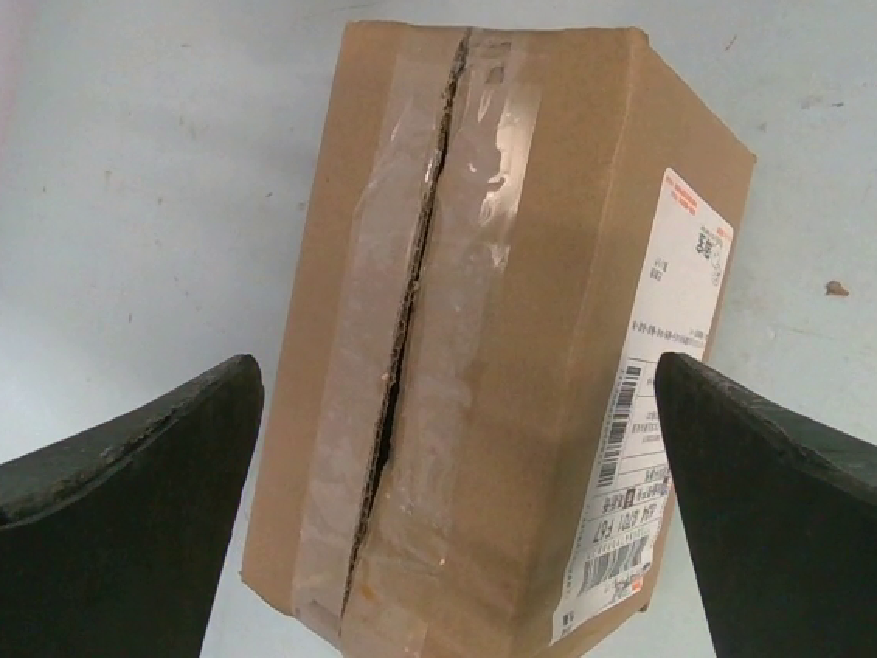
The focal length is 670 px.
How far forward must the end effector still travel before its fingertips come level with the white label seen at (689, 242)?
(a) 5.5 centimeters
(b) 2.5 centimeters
(a)
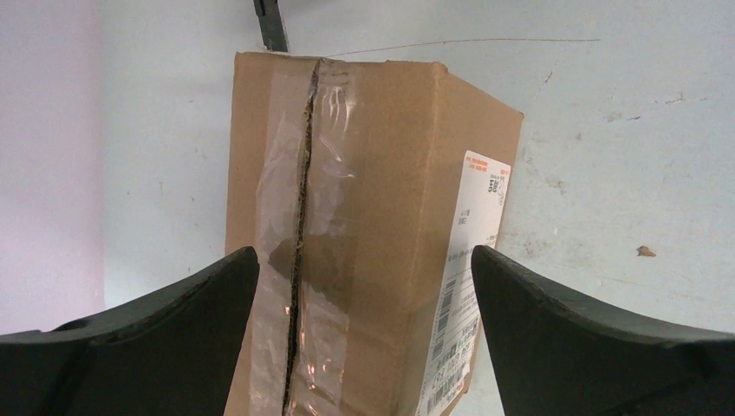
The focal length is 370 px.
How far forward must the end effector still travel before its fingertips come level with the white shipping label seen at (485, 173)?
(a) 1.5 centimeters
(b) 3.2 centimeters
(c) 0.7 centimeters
(b)
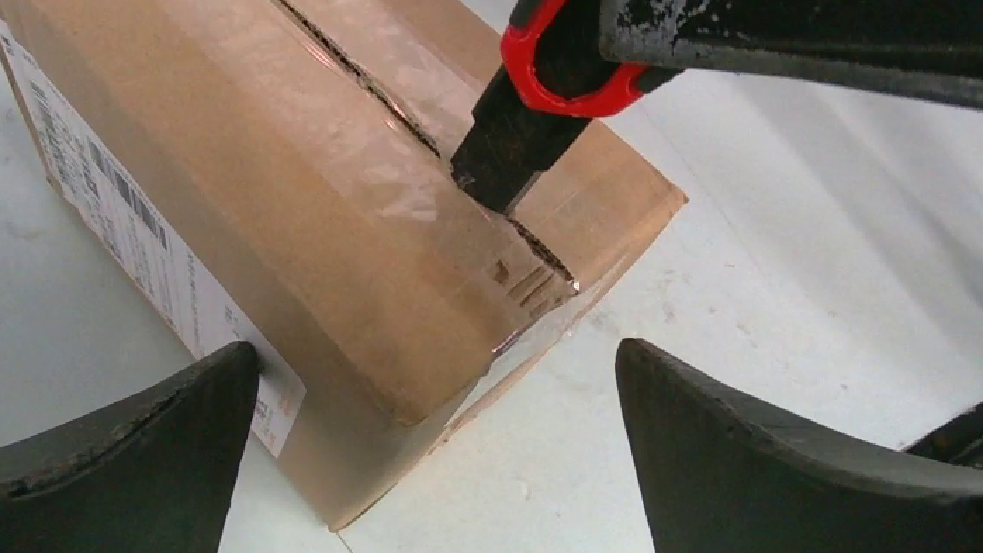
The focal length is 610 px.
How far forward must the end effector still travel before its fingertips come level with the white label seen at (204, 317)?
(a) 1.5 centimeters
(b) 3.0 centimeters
(a)
